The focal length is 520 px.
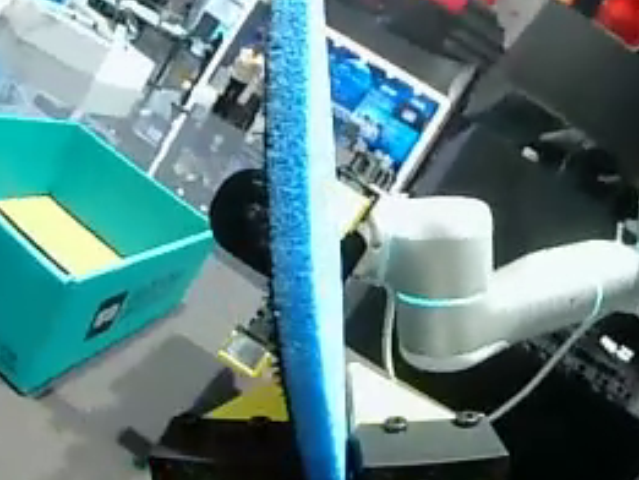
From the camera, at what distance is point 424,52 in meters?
5.913

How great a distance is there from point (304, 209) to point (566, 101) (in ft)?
8.338

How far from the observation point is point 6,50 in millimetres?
4232

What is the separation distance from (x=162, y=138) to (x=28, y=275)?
211.43 inches

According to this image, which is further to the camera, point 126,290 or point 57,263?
point 57,263

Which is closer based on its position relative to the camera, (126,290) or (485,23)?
(126,290)

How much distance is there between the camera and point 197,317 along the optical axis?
0.773 meters

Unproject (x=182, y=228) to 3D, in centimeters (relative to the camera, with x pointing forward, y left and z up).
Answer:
(74.4, 20.1, 1.4)

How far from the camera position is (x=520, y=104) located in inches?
97.91

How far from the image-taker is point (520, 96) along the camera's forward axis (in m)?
2.283

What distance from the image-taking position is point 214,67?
586.9 centimetres

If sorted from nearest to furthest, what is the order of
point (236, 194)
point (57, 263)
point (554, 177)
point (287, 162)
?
point (287, 162), point (236, 194), point (57, 263), point (554, 177)

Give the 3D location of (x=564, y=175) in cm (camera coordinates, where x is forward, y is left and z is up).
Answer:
(253.8, -130.5, 32.5)

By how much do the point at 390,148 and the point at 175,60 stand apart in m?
2.852

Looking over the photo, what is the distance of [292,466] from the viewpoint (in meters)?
0.078

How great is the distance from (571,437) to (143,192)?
7.942 ft

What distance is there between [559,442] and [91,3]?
5.788m

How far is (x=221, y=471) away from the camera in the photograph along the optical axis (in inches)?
3.08

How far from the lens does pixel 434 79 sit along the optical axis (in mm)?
5953

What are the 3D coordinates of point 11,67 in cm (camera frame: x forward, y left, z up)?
(427.2, 309.2, 159.9)

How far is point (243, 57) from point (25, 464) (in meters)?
6.100

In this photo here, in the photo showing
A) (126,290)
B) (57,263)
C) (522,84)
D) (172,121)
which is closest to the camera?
(126,290)

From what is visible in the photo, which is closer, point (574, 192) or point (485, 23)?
point (574, 192)
